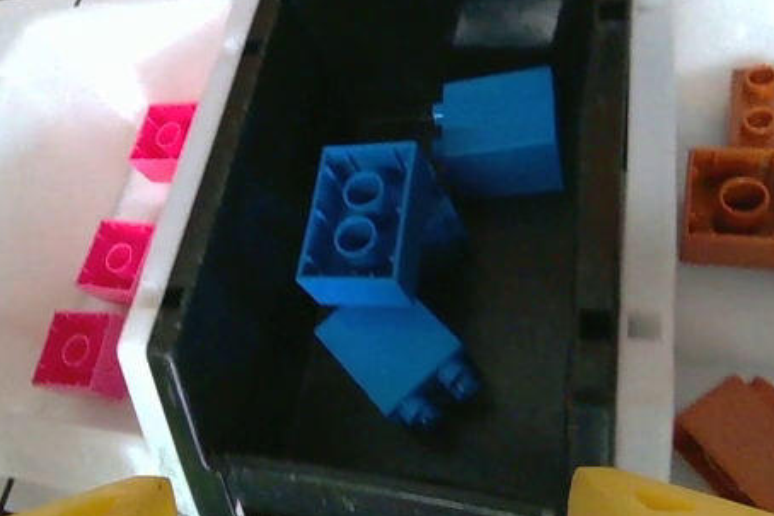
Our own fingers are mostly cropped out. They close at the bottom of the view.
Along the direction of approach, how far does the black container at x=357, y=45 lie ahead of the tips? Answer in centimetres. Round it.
18 centimetres
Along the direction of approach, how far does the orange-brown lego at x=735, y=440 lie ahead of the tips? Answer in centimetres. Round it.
6 centimetres
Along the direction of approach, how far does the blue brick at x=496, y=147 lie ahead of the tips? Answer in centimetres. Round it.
15 centimetres
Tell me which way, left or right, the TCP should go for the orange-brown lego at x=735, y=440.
right
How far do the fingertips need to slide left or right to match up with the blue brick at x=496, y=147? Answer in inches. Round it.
2 inches right
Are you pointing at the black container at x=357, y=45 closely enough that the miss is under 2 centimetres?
nope
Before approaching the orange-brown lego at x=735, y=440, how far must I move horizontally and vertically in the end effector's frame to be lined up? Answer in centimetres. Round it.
9 centimetres right and 4 centimetres down
